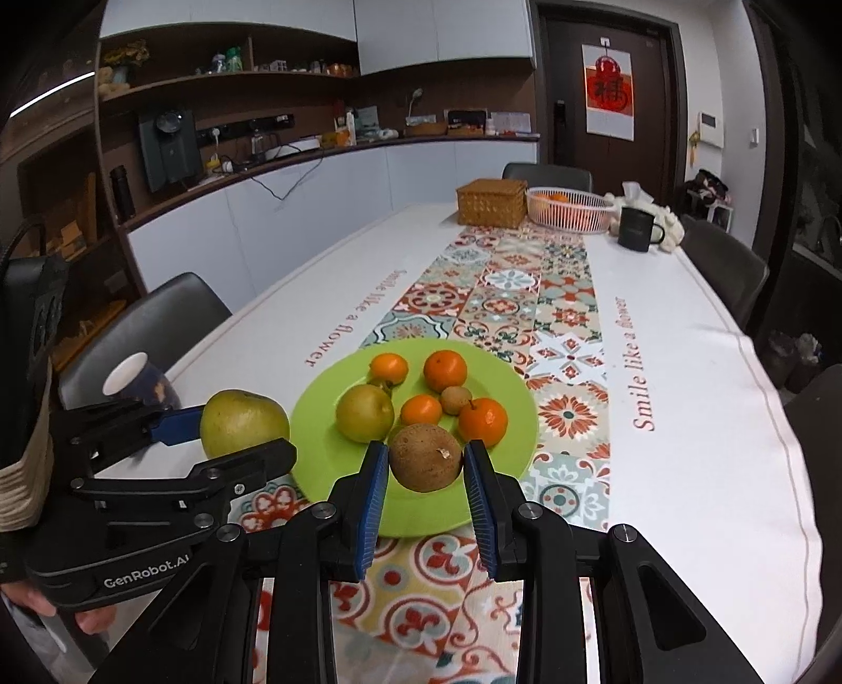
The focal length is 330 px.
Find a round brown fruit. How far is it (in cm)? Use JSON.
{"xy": [425, 456], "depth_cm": 11.3}
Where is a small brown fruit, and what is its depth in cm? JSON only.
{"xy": [454, 399], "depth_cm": 27.7}
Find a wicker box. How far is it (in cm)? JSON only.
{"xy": [492, 203], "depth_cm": 70.8}
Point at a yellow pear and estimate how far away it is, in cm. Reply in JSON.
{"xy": [363, 412], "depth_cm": 24.7}
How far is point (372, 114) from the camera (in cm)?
174.1
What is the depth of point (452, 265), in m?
0.567
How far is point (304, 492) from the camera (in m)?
0.218
